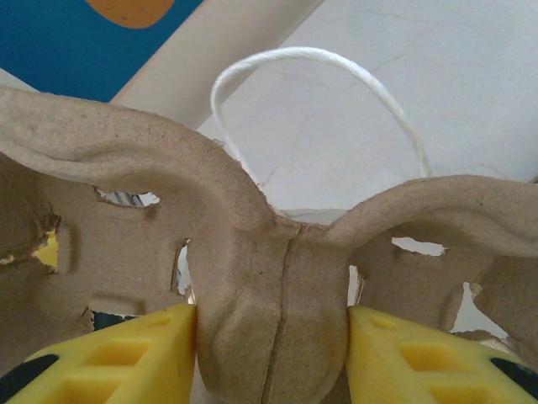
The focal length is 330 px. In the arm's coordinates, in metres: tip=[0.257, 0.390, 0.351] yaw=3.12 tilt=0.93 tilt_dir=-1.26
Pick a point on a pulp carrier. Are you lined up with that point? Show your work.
Pulp carrier: at (269, 269)
Going straight down, the gripper lands at: (272, 320)
Error right in the image ≈ 0.007 m
Error up in the image ≈ 0.011 m
Image right, in the arm's axes = (cos(yaw), sin(yaw)) = (cos(3.12), sin(3.12)) = (-1.000, 0.022)
Image up, in the arm's axes = (-sin(yaw), cos(yaw)) = (-0.022, -1.000)
Move = error right * image right + error up * image up = 0.007 * (-1.000, 0.022) + 0.011 * (-0.022, -1.000) = (-0.007, -0.011) m
Target = tip + move = (0.257, 0.390) + (-0.007, -0.011) = (0.250, 0.379) m
Length of the move = sqrt((-0.007)^2 + (-0.011)^2) = 0.013 m
Lined up (within 0.02 m)? 0.013 < 0.02, so yes
